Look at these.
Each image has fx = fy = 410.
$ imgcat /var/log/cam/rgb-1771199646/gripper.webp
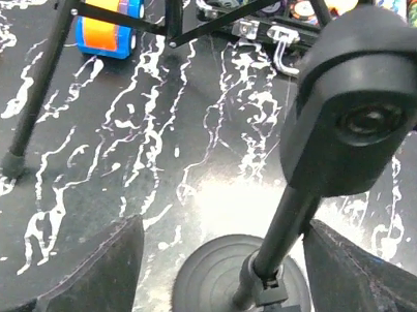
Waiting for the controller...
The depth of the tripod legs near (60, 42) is thirty-two centimetres.
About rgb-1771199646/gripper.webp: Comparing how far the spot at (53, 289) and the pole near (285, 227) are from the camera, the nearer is the spot at (53, 289).
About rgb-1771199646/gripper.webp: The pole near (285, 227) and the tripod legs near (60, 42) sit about twenty-four centimetres from each other.
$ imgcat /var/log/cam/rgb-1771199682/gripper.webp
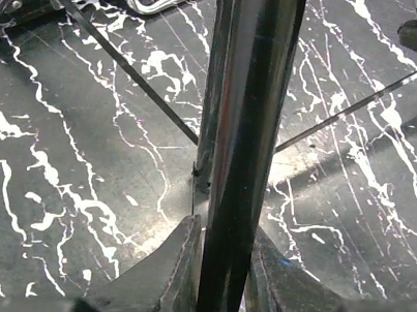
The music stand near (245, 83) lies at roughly eight centimetres from the camera.
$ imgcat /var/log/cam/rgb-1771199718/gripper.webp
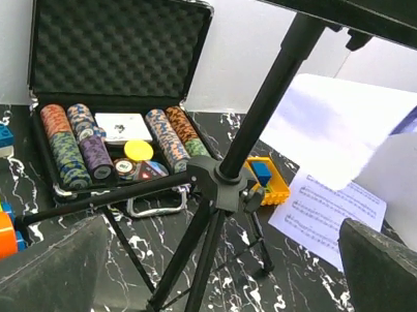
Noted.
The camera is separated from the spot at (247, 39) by eighty-five centimetres.
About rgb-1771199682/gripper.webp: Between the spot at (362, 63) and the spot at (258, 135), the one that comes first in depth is the spot at (258, 135).
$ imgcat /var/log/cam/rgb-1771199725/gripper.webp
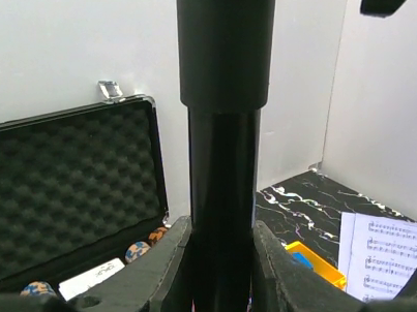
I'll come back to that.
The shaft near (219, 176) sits ten centimetres from the camera.
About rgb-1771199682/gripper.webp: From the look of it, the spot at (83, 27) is thirty-four centimetres from the camera.
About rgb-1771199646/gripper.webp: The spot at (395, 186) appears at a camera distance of forty centimetres.
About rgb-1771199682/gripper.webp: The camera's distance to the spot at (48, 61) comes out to thirty-three centimetres.
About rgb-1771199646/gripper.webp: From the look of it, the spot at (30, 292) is eight centimetres from the camera.
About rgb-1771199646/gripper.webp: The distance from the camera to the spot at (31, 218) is thirty-six centimetres.
